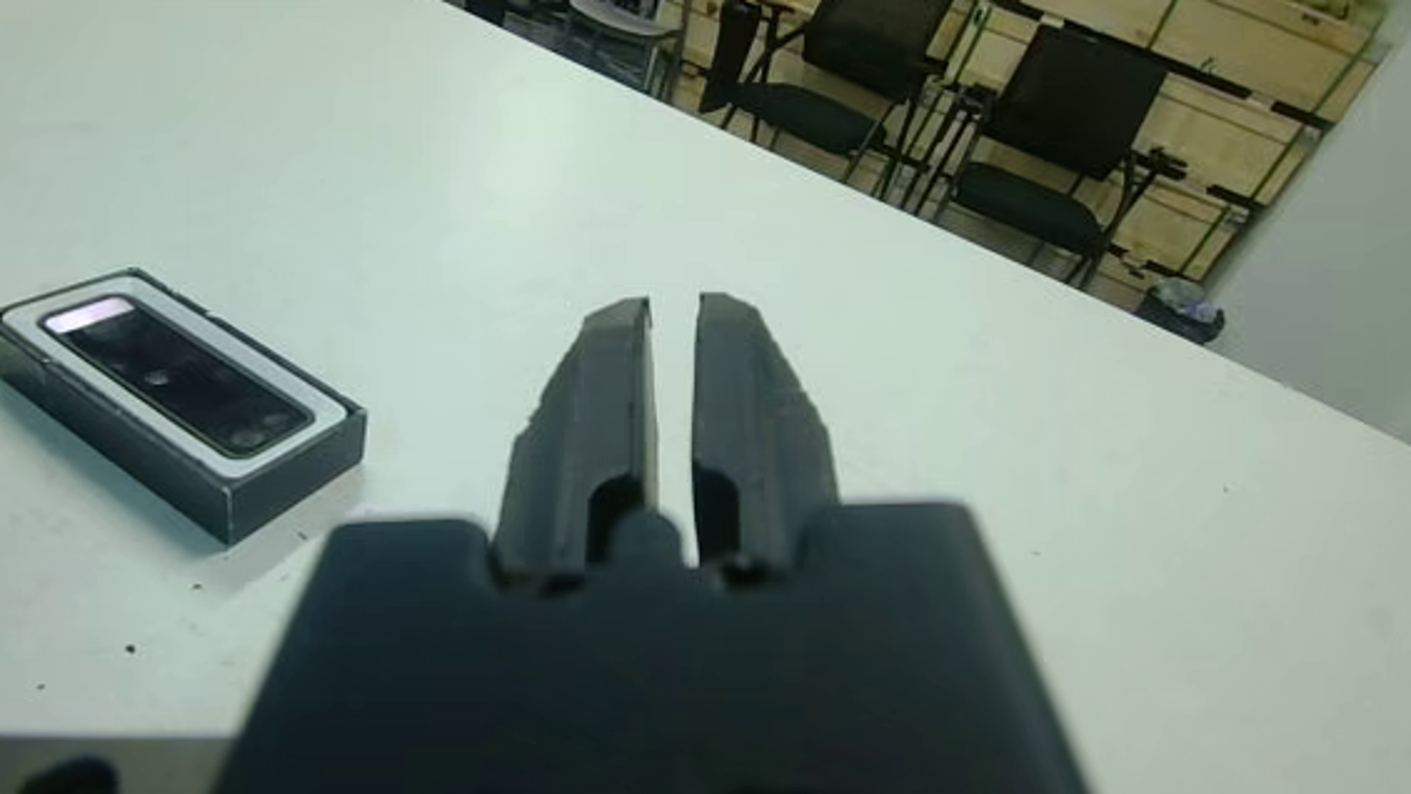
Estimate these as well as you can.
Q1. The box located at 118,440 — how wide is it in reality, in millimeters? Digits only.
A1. 55

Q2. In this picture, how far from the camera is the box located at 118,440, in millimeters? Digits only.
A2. 210

